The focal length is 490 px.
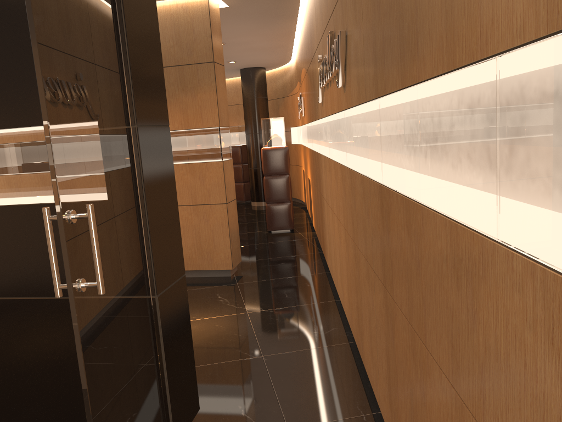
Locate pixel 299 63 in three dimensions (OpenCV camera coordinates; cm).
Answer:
(35, -274, 906)

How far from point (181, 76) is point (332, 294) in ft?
10.1

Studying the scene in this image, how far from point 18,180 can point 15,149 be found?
0.53 ft

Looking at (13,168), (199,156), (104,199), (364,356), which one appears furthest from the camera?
(199,156)

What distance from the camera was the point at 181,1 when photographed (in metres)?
5.60

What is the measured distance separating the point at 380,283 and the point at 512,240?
5.10ft

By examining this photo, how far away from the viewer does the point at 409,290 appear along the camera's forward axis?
6.31ft

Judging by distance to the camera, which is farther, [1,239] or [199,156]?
[199,156]

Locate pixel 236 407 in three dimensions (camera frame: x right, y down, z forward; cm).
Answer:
(-29, 127, 314)

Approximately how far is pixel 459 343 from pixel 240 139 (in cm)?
1153

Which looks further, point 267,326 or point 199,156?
point 199,156

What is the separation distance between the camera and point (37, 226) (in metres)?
2.60

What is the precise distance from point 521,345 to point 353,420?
2.15 m

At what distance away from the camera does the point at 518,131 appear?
96cm

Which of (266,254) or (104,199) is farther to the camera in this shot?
(266,254)

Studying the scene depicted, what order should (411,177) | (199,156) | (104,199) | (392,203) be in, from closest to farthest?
1. (411,177)
2. (104,199)
3. (392,203)
4. (199,156)

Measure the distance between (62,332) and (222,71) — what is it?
407cm

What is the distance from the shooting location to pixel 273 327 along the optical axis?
4.41m

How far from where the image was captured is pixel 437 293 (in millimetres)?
1549

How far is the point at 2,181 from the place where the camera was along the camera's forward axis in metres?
2.59

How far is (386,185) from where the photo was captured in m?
2.22

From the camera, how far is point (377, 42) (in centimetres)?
218

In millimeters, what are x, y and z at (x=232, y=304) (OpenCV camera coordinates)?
(-507, 978, 5085)
